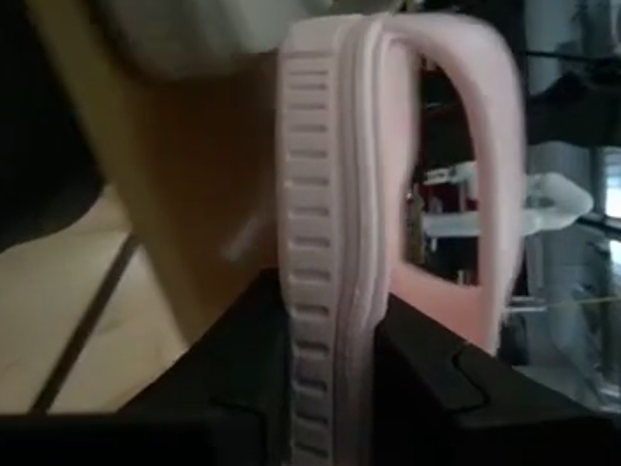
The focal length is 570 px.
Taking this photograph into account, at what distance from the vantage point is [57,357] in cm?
32.3

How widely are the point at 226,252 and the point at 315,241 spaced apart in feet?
0.238

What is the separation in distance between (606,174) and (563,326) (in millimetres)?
1096

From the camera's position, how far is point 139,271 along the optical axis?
424mm

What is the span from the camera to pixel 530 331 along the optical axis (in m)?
4.277

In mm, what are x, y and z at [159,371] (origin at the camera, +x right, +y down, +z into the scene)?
(-121, 110, 447)

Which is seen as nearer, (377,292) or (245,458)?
(245,458)

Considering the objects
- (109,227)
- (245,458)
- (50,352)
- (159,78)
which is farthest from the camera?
(109,227)

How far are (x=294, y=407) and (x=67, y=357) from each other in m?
0.287

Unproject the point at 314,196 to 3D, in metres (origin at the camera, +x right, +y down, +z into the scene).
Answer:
(0.000, -0.006, 0.088)

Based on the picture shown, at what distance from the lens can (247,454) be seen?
0.050 metres

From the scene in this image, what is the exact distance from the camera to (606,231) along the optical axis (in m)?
4.112

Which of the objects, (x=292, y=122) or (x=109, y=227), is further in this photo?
(x=109, y=227)

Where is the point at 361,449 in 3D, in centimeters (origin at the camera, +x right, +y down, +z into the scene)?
(0.7, 3.3, 8.9)

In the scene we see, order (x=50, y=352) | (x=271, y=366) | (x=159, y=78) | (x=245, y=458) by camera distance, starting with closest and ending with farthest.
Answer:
(x=245, y=458) < (x=271, y=366) < (x=159, y=78) < (x=50, y=352)

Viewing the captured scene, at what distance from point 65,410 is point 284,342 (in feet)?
0.983

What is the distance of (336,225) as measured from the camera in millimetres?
87

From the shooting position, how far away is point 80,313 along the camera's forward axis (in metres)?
0.345

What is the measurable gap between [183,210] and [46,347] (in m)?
0.211

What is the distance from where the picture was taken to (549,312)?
4.229 metres

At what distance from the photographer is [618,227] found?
158.77 inches

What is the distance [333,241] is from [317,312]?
0.036 ft
